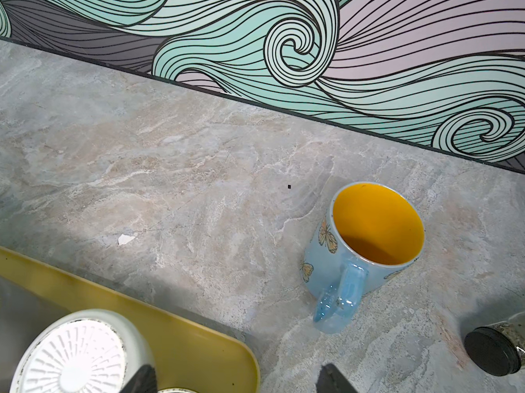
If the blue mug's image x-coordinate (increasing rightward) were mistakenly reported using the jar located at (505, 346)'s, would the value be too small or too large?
too large
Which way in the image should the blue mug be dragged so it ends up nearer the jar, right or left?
right
